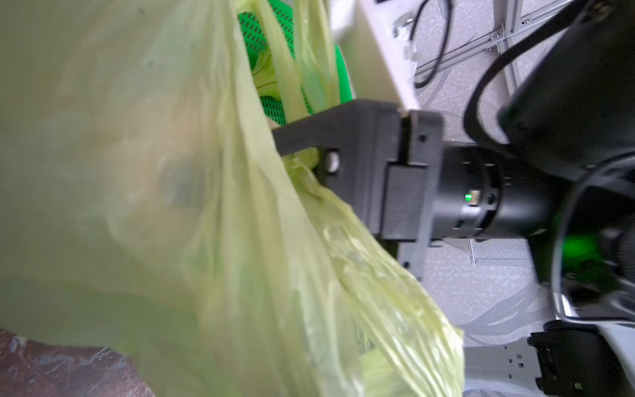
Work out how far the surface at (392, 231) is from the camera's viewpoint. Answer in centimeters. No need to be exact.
9 centimetres.

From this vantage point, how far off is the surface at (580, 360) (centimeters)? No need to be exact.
26 centimetres.

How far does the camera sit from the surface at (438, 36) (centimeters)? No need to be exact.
67 centimetres.

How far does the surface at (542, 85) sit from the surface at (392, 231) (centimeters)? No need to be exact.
9 centimetres.

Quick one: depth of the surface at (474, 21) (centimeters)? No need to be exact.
63 centimetres.

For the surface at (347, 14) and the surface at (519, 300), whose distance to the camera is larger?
The surface at (519, 300).

